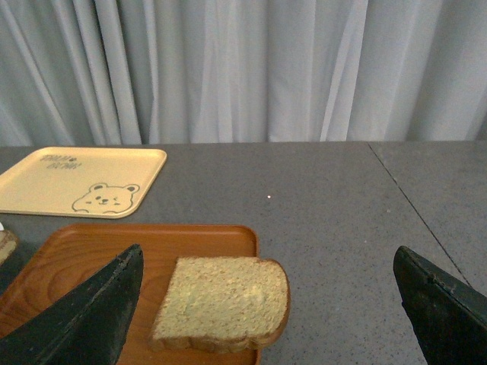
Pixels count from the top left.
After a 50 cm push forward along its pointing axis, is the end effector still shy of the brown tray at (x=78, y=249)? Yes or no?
no

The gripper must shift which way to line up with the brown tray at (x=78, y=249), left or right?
left

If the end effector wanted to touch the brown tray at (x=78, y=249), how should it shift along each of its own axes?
24.6 cm to the left, 22.5 cm down, 25.2 cm forward

